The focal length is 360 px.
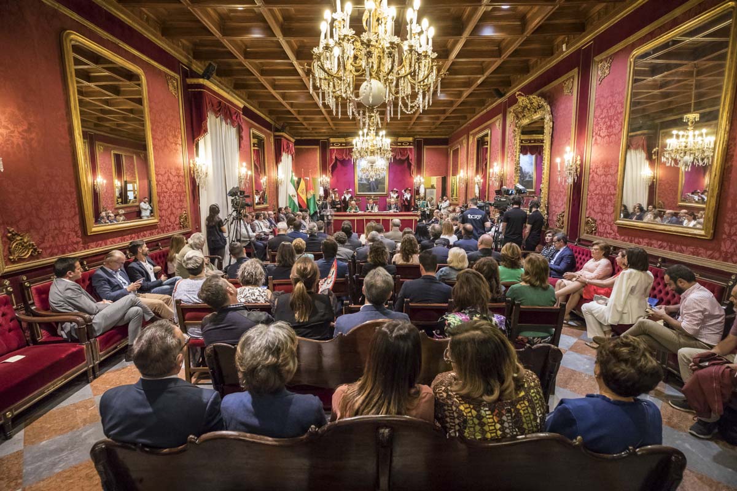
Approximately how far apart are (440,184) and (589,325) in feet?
39.7

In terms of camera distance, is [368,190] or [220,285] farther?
[368,190]

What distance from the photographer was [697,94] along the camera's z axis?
3.53 m

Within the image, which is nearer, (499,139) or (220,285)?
(220,285)

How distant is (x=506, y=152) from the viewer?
28.1ft

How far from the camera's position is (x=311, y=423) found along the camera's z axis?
133cm

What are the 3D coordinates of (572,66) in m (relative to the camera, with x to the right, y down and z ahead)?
(3.33, -2.92, 5.87)

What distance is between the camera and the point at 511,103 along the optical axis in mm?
8398

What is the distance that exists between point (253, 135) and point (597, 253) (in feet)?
29.5

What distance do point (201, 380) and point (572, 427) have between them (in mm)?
2963

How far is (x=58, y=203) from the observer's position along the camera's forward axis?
375 centimetres

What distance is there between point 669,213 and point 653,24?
2168 millimetres

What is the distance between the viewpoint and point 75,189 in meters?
3.98

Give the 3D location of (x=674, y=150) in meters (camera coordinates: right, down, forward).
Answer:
(3.23, -1.00, 3.80)

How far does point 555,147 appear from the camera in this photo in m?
6.58

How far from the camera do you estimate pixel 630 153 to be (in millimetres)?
4477

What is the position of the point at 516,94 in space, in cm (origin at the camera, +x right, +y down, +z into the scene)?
(320, -328, 778)

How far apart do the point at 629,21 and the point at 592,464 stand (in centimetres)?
551

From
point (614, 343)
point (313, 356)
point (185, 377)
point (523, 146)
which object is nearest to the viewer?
point (614, 343)

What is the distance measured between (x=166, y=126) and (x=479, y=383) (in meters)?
6.15

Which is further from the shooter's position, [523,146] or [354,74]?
[523,146]

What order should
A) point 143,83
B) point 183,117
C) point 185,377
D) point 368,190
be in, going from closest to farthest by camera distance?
1. point 185,377
2. point 143,83
3. point 183,117
4. point 368,190

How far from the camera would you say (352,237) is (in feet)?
19.8
